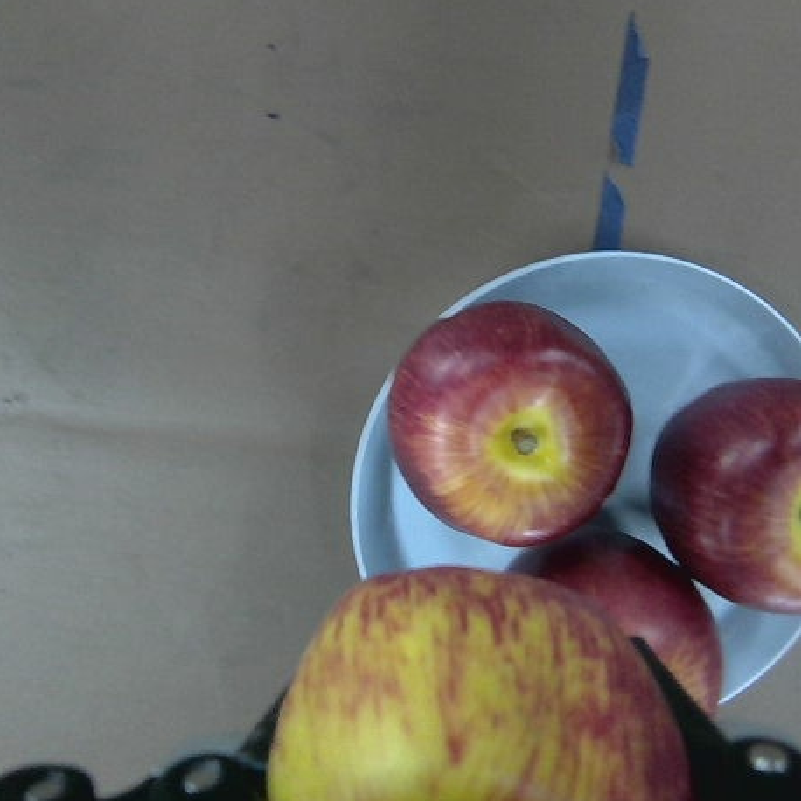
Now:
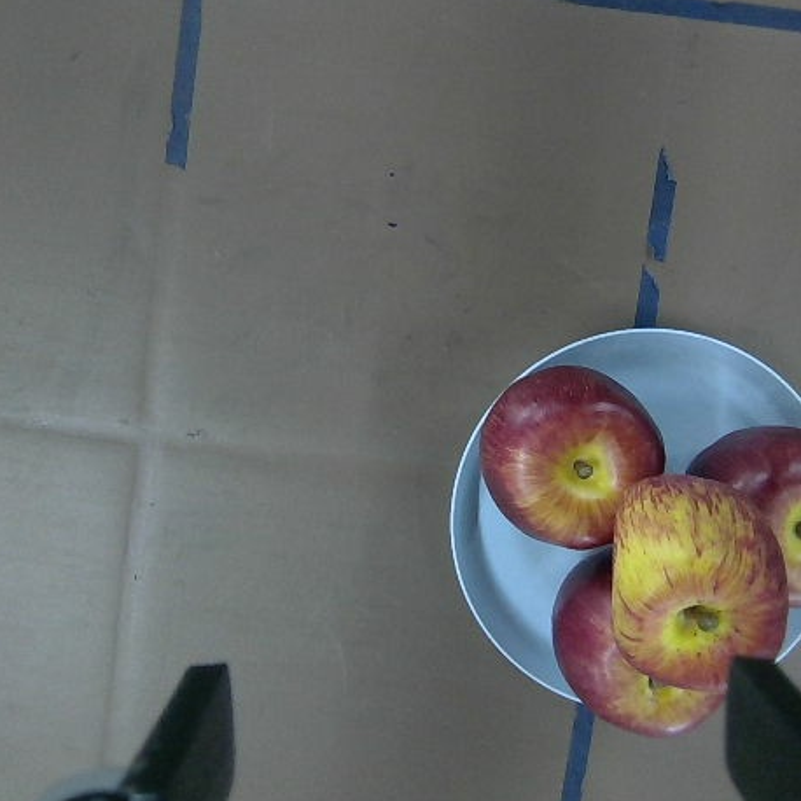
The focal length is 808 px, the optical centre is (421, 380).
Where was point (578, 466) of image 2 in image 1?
[517, 437]
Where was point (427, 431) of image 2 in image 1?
[324, 390]
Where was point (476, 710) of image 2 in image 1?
hidden
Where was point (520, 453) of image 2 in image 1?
[437, 422]
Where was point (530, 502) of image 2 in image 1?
[452, 488]
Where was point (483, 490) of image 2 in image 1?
[394, 466]
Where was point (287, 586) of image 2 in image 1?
[144, 595]
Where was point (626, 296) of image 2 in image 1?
[583, 211]
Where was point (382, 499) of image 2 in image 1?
[266, 480]
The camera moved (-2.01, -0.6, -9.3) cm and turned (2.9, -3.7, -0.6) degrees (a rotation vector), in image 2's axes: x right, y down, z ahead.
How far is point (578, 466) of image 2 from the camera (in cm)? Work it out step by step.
Match in image 1: (517, 437)
Lens distortion: small
With the camera's turn undone = (517, 437) rotated by (-2.9, 3.7, 0.6) degrees = (570, 480)
Disparity in y = 480 - 466 = 14 px
Pixels from centre = 480 - 380 = 100 px
Depth = (focal length * move down - pixels from centre * move ahead) / disparity = (808 * (-0.6) - 100 * (-9.3)) / 14 = (-484.8 - (-930)) / 14 = 445.2 / 14 = 31.8 cm
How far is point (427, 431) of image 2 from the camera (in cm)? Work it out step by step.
Match in image 1: (324, 390)
Lens distortion: small
With the camera's turn undone = (324, 390) rotated by (-2.9, 3.7, 0.6) degrees = (376, 430)
Disparity in x = 376 - 427 = -51 px
Pixels from centre = 376 - 421 = -45 px
Depth = (focal length * move right - pixels from centre * move ahead) / disparity = (808 * (-2.01) - (-45) * (-9.3)) / (-51) = (-1624.08 - 418.5) / (-51) = -2042.58 / (-51) = 40.1 cm
